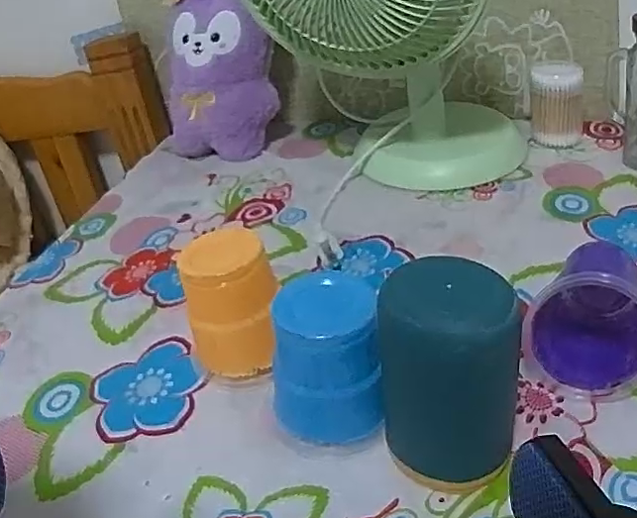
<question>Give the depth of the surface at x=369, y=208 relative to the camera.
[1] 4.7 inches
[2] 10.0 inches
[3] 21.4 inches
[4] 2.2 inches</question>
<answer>[3] 21.4 inches</answer>
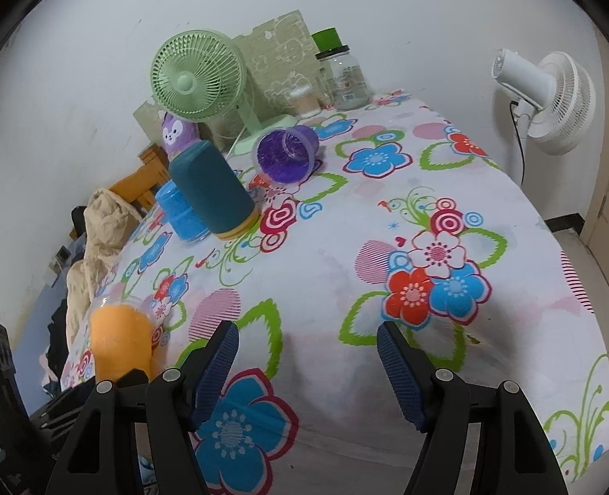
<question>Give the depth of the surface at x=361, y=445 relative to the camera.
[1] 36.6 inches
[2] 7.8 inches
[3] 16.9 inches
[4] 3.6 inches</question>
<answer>[4] 3.6 inches</answer>
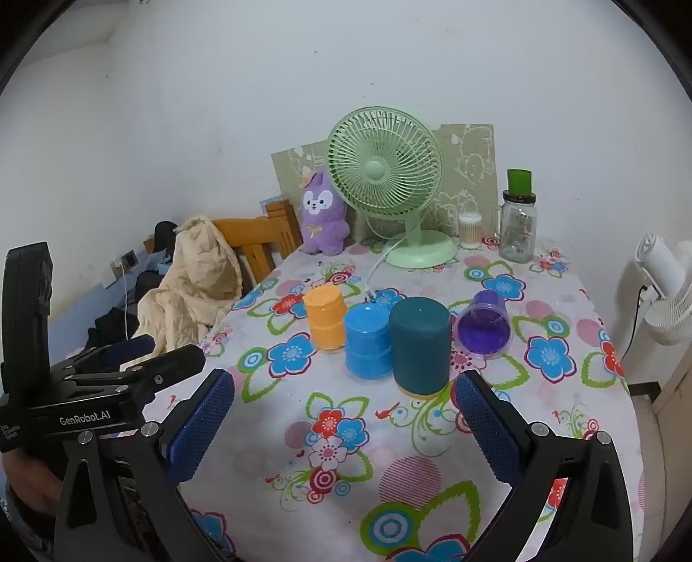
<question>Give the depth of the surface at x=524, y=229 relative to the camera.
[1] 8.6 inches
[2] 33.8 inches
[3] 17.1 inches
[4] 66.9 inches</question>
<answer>[3] 17.1 inches</answer>
